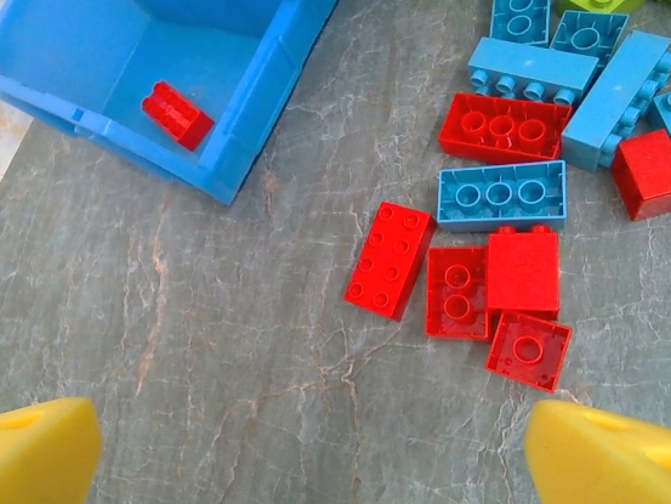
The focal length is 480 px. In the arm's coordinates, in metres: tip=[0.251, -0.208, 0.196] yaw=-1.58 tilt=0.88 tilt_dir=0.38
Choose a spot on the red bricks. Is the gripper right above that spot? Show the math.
Red bricks: at (390, 259)
Where the gripper would land: (462, 414)
Offset right in the picture ≈ -0.028 m
Offset up in the picture ≈ 0.085 m
Picture right, in the arm's axes = (cos(yaw), sin(yaw)) = (cos(-1.58), sin(-1.58)) = (-0.009, -1.000)
Picture up, in the arm's axes = (-sin(yaw), cos(yaw)) = (1.000, -0.009)
Move = offset right × picture right + offset up × picture up = -0.028 × (-0.009, -1.000) + 0.085 × (1.000, -0.009) = (0.085, 0.027) m
Goal = tip + move = (0.251, -0.208) + (0.085, 0.027) = (0.336, -0.181) m
Length of the move = √(0.085² + 0.027²) = 0.089 m
Lined up (within 0.02 m)? 0.089 ≥ 0.02, so no
